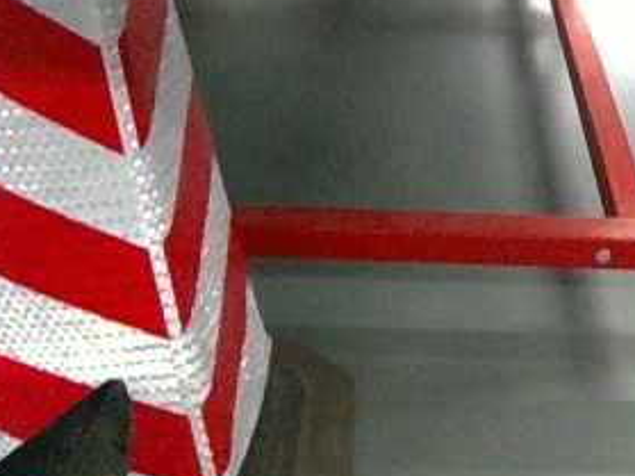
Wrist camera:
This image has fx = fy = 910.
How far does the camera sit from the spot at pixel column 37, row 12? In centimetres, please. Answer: 53.5 centimetres, roughly.
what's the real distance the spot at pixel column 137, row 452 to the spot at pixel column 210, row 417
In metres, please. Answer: It's about 0.055 metres.
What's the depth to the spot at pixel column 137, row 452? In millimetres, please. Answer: About 645 millimetres from the camera.
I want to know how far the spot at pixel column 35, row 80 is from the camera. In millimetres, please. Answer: I'd estimate 552 millimetres.
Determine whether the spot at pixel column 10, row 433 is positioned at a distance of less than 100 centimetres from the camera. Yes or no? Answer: Yes.
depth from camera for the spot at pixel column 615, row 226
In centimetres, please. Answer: That's 89.7 centimetres.
